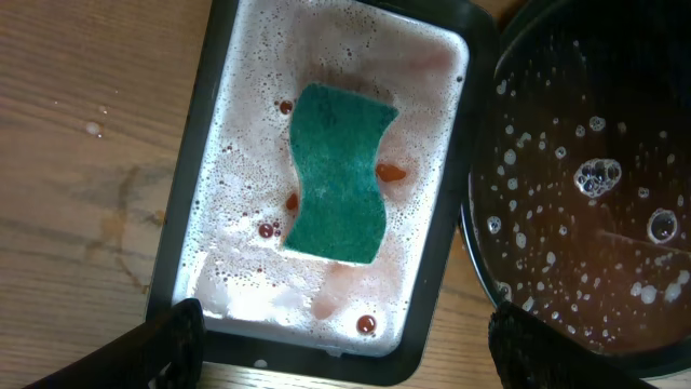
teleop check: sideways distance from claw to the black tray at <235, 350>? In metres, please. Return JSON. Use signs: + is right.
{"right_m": -0.078}

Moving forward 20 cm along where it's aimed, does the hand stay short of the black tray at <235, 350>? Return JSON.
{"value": false}

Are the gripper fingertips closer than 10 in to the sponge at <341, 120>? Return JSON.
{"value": true}

